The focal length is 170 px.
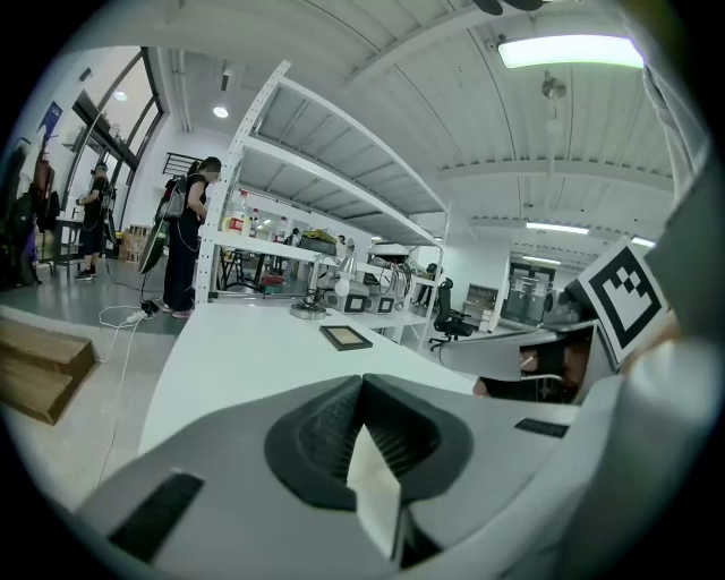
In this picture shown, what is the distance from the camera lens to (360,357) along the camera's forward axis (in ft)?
1.349

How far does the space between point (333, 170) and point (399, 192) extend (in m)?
0.654

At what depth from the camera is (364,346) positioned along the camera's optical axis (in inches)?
18.25

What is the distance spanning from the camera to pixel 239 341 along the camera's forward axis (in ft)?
1.136

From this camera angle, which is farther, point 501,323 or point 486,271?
point 501,323

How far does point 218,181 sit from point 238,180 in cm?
54.5

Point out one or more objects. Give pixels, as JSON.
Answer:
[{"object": "ceiling lamp", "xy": [571, 49]}]

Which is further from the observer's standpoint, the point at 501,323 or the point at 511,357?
the point at 501,323

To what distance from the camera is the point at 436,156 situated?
6.625ft

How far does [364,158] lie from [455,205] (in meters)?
2.842

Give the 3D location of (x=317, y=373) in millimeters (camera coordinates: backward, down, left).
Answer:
(-313, 170, 85)

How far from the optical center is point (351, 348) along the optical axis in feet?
1.451

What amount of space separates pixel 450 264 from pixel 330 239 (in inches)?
191.14

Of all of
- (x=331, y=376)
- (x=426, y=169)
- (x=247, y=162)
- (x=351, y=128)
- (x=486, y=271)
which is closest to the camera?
(x=331, y=376)

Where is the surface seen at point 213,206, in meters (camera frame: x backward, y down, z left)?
(-0.472, -0.295, 0.535)

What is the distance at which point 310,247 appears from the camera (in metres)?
1.115

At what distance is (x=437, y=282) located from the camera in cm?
174.2

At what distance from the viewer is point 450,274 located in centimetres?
495.9
